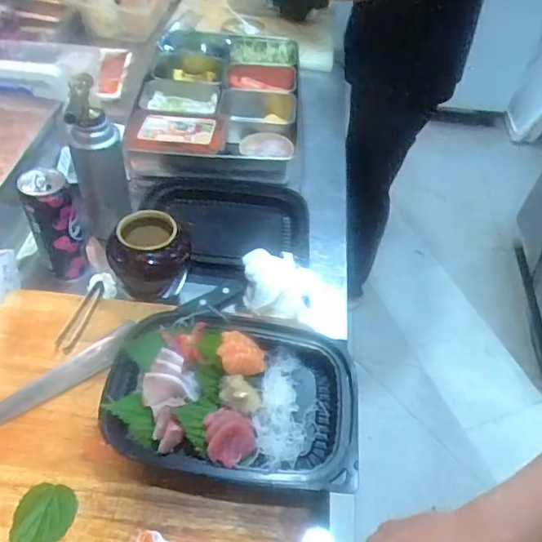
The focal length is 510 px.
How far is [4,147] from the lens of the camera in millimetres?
661

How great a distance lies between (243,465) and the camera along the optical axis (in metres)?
0.48

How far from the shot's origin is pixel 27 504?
0.45 m

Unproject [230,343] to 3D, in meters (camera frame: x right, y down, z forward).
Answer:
(-0.043, 0.077, 0.546)

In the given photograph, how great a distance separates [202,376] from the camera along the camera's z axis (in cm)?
53.2

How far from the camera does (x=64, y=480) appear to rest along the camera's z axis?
0.48 metres

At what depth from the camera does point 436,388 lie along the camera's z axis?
5.003 ft

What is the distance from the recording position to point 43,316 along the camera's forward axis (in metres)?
0.59

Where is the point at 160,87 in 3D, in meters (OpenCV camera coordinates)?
(-0.202, -0.334, 0.928)

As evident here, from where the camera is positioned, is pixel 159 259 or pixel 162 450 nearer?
pixel 162 450

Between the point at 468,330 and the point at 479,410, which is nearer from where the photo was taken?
the point at 479,410

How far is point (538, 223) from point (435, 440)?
2.498 feet

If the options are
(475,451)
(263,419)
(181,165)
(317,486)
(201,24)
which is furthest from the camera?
(475,451)

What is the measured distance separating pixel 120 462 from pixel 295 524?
176 mm

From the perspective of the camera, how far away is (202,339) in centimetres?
55.6

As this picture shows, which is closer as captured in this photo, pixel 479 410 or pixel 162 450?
pixel 162 450

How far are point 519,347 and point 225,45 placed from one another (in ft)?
4.37

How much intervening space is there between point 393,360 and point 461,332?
11.36 inches

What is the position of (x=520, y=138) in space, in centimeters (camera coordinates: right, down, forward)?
(109.6, -58.3, 223.6)

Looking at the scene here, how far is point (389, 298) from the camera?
174.1 centimetres

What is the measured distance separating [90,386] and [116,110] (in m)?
0.60

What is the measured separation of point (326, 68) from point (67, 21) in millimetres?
552

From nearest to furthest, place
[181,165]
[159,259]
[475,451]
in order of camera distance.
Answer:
1. [159,259]
2. [181,165]
3. [475,451]
